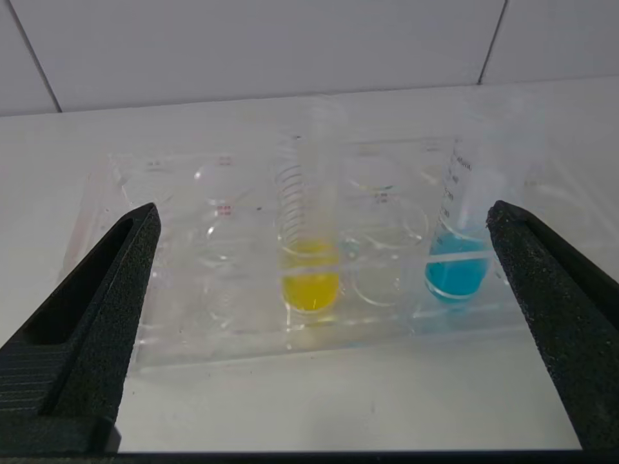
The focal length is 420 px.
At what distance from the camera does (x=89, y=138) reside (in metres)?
0.349

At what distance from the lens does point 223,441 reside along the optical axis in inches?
7.67

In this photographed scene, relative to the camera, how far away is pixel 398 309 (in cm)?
24.4

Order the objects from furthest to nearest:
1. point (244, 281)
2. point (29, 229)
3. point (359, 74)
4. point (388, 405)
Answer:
point (359, 74) → point (29, 229) → point (244, 281) → point (388, 405)

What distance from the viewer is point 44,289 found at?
24.8cm

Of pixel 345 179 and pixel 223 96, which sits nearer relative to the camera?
pixel 345 179

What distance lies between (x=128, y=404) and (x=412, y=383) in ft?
0.474

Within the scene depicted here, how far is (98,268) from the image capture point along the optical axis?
0.090 meters

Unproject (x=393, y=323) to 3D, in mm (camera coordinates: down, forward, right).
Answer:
(52, 238, 47)

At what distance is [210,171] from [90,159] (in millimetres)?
102

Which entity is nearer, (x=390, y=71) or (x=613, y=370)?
(x=613, y=370)

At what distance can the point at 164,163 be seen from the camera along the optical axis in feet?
1.079

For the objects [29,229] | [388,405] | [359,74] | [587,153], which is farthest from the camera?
[359,74]

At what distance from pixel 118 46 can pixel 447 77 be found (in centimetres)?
30.4

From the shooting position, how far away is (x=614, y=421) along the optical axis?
2.86 inches

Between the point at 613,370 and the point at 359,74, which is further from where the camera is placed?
the point at 359,74

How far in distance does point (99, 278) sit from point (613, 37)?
49.9 centimetres

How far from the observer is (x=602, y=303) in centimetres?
8.5

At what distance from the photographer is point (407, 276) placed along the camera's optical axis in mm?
258

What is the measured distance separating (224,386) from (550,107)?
37.8 centimetres

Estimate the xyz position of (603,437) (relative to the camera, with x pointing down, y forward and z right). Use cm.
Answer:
(3.6, 7.5, 5.2)

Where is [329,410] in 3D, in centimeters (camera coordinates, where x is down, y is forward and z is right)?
(8.8, 20.6, 1.0)

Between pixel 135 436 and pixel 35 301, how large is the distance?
0.110 metres
